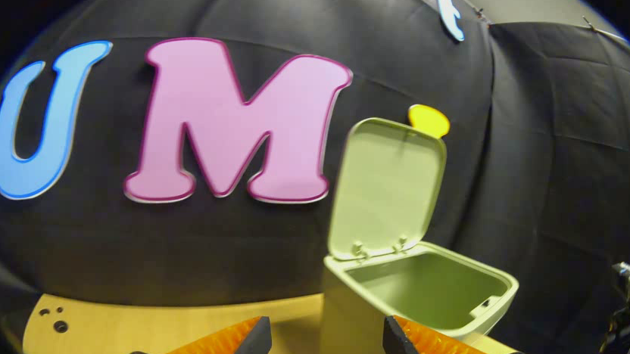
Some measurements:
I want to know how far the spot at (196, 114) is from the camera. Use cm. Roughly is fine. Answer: 32 cm
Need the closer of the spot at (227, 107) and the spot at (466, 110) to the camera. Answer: the spot at (227, 107)
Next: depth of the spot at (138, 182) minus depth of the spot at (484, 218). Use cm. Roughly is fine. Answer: -25 cm
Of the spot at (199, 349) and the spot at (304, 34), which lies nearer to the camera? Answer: the spot at (199, 349)
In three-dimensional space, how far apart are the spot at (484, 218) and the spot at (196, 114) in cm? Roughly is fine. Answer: 73 cm
